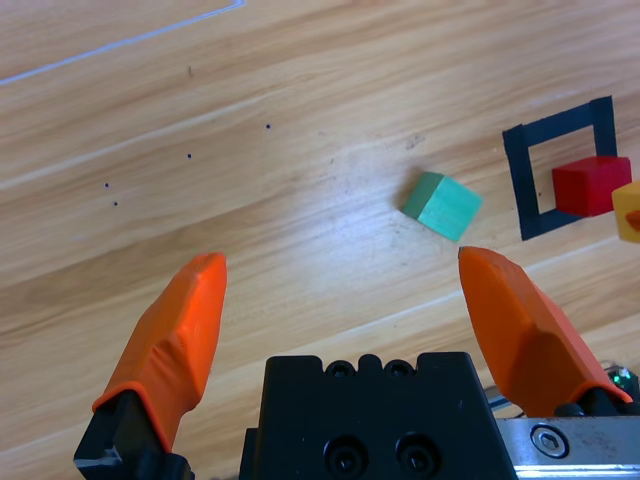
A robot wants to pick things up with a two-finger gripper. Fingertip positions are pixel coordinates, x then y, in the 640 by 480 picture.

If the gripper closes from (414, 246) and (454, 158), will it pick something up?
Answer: Yes

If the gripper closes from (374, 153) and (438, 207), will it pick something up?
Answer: No

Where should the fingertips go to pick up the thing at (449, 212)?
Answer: [[403, 245], [468, 160]]

